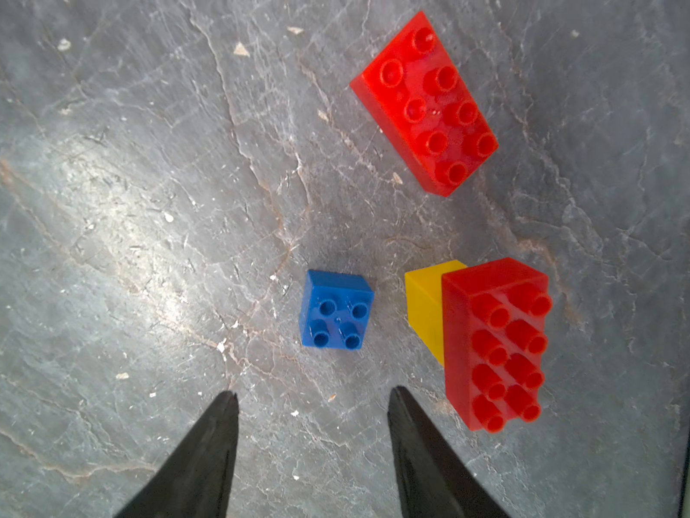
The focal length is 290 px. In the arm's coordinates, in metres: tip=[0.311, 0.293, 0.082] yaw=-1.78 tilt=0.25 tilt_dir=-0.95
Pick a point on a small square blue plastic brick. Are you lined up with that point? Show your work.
Small square blue plastic brick: at (337, 301)
Spot straight below the gripper: (294, 315)
Offset right in the picture ~ 0.020 m
Offset up in the picture ~ 0.015 m
Picture right, in the arm's axes = (cos(yaw), sin(yaw)) = (cos(-1.78), sin(-1.78)) = (-0.208, -0.978)
Picture up, in the arm's axes = (-sin(yaw), cos(yaw)) = (0.978, -0.208)
Move = offset right * picture right + offset up * picture up = 0.020 * (-0.208, -0.978) + 0.015 * (0.978, -0.208) = (0.011, -0.023) m
Target = tip + move = (0.311, 0.293) + (0.011, -0.023) = (0.322, 0.270) m
Length of the move = sqrt(0.011**2 + (-0.023)**2) = 0.025 m
Lined up (within 0.02 m)? 0.025 >= 0.02, so no
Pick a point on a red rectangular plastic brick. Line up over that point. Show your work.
Red rectangular plastic brick: at (412, 90)
Spot straight below the gripper: (294, 315)
Offset right in the picture ~ 0.048 m
Offset up in the picture ~ 0.100 m
Picture right, in the arm's axes = (cos(yaw), sin(yaw)) = (cos(-1.78), sin(-1.78)) = (-0.208, -0.978)
Picture up, in the arm's axes = (-sin(yaw), cos(yaw)) = (0.978, -0.208)
Move = offset right * picture right + offset up * picture up = 0.048 * (-0.208, -0.978) + 0.100 * (0.978, -0.208) = (0.088, -0.068) m
Target = tip + move = (0.311, 0.293) + (0.088, -0.068) = (0.399, 0.225) m
Length of the move = sqrt(0.088**2 + (-0.068)**2) = 0.111 m
Lined up before moving (within 0.02 m)? 0.111 >= 0.02, so no
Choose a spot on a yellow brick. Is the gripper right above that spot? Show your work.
Yellow brick: at (423, 281)
Spot straight below the gripper: (294, 315)
Offset right in the picture ~ 0.066 m
Offset up in the picture ~ 0.019 m
Picture right, in the arm's axes = (cos(yaw), sin(yaw)) = (cos(-1.78), sin(-1.78)) = (-0.208, -0.978)
Picture up, in the arm's axes = (-sin(yaw), cos(yaw)) = (0.978, -0.208)
Move = offset right * picture right + offset up * picture up = 0.066 * (-0.208, -0.978) + 0.019 * (0.978, -0.208) = (0.005, -0.069) m
Target = tip + move = (0.311, 0.293) + (0.005, -0.069) = (0.316, 0.224) m
Length of the move = sqrt(0.005**2 + (-0.069)**2) = 0.069 m
Lined up (within 0.02 m)? 0.069 >= 0.02, so no
